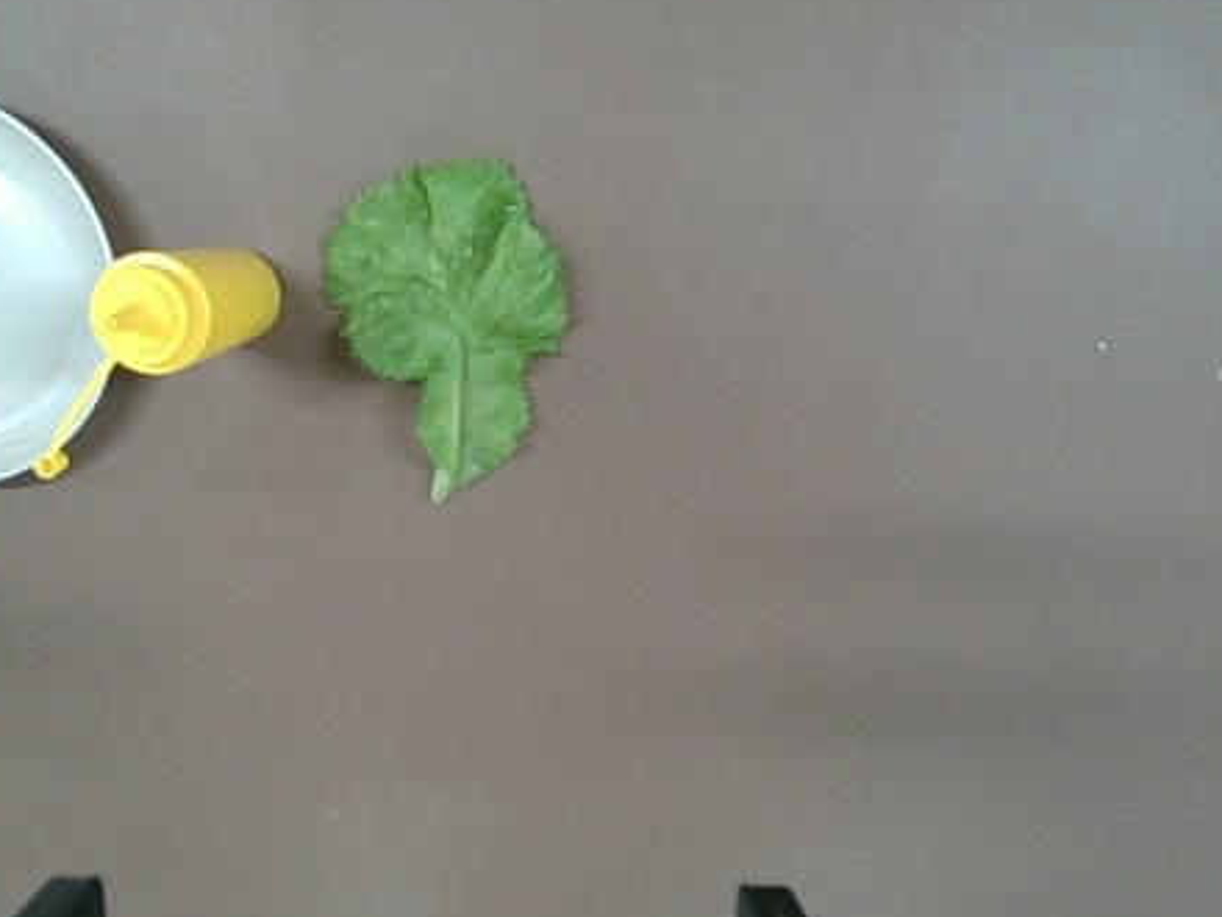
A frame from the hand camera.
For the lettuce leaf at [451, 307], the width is 10.9 centimeters.
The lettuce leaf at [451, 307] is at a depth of 53.5 centimeters.
